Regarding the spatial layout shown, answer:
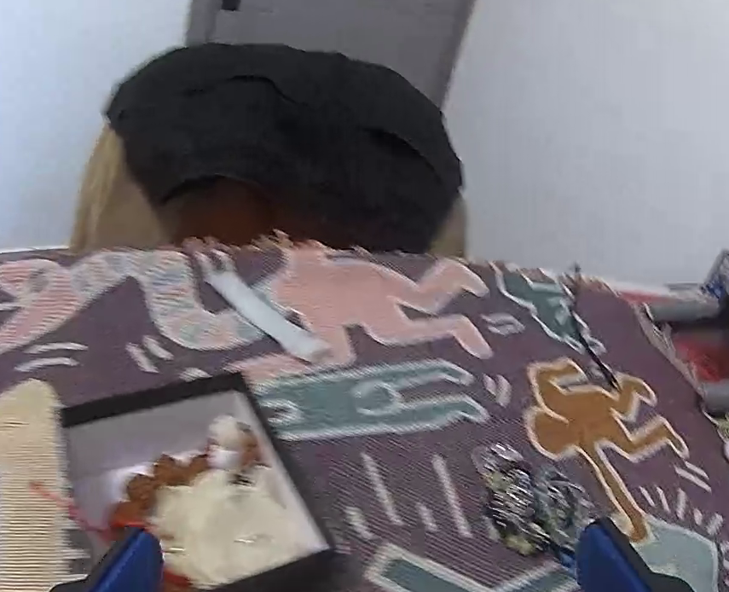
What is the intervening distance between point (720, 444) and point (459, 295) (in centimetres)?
31.2

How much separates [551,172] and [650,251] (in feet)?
1.273

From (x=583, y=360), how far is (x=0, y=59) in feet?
5.450

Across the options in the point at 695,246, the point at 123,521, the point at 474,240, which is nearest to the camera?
the point at 123,521

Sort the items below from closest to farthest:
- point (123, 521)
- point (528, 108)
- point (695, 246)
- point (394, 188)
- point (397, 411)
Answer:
point (123, 521) < point (397, 411) < point (394, 188) < point (695, 246) < point (528, 108)

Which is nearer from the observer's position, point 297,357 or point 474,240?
point 297,357

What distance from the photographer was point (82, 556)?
0.217 m

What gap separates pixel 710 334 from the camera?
1.816ft

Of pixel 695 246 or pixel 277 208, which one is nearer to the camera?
pixel 277 208

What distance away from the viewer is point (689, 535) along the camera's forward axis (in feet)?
1.038

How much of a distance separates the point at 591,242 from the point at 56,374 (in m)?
1.182

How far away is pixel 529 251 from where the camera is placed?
4.603 feet

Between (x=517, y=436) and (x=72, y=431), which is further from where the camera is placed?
(x=517, y=436)

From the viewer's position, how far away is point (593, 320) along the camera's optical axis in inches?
21.69

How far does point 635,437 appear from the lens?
40.1 centimetres

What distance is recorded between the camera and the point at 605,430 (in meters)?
0.399

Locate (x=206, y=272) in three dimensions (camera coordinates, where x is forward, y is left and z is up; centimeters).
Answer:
(43.3, 13.4, 2.2)

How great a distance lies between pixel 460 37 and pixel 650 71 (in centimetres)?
83.6

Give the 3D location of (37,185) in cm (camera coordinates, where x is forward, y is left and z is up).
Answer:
(144.8, 105.8, 39.9)

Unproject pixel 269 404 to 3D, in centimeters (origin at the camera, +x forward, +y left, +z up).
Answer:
(34.3, 6.4, -7.2)

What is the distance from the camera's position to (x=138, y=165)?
0.523 metres

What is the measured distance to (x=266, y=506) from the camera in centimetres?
22.6

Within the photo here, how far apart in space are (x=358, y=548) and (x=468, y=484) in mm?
93
